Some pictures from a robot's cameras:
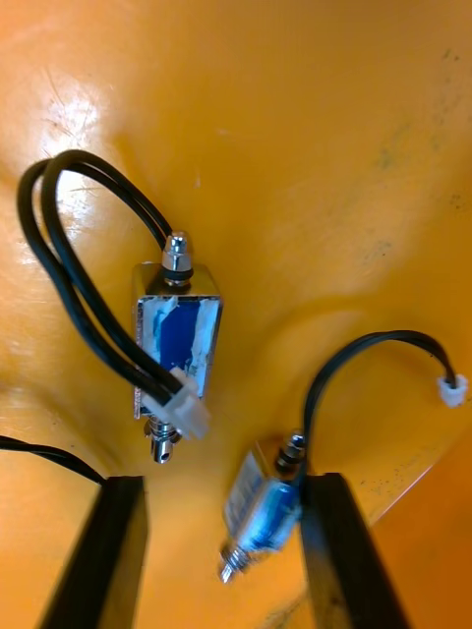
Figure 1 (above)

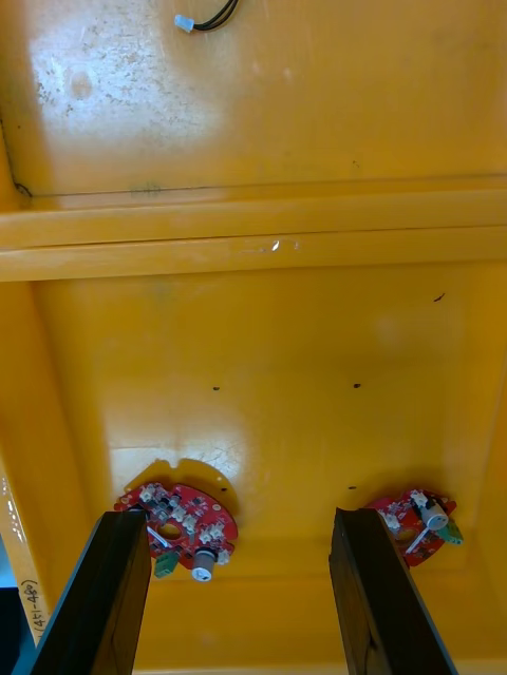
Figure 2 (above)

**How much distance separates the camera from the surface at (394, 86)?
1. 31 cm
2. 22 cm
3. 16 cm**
2

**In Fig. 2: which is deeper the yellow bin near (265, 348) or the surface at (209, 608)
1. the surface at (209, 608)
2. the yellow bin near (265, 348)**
1

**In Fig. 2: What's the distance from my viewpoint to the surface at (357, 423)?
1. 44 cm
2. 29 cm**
2

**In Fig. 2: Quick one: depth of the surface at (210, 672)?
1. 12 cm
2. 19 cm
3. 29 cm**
3

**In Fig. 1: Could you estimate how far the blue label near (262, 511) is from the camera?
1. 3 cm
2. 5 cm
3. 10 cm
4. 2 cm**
3

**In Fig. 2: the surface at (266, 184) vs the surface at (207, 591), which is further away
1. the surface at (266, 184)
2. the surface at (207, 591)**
2

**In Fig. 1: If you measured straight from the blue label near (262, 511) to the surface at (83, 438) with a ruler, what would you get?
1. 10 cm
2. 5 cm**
2

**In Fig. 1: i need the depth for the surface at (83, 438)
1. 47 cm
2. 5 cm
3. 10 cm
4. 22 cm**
3

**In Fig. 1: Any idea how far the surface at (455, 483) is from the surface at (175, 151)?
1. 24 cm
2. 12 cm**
2

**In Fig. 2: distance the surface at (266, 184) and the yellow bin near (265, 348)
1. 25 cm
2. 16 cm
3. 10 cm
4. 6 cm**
3

